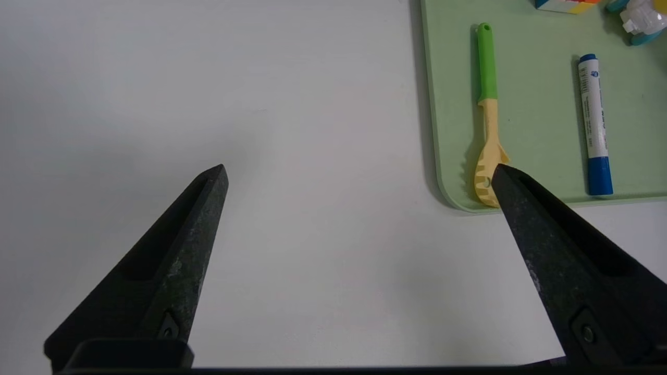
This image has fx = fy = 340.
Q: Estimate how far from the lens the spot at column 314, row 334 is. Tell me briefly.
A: Somewhere near 265 millimeters.
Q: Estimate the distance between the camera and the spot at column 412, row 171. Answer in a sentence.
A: The spot at column 412, row 171 sits about 297 millimeters away.
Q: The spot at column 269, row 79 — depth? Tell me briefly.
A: About 275 millimeters.
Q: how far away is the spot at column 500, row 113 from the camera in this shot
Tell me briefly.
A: Roughly 322 millimeters from the viewpoint.
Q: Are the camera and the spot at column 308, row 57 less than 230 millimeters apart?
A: No
